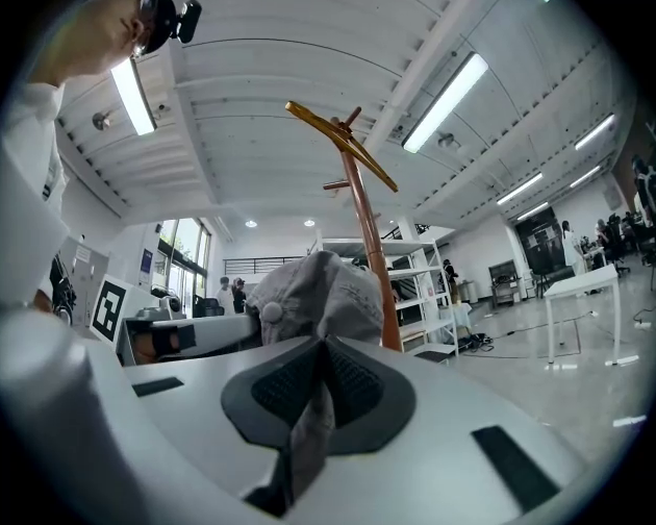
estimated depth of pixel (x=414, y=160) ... 190 cm
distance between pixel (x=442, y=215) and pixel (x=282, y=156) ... 386 cm
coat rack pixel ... (x=362, y=221)
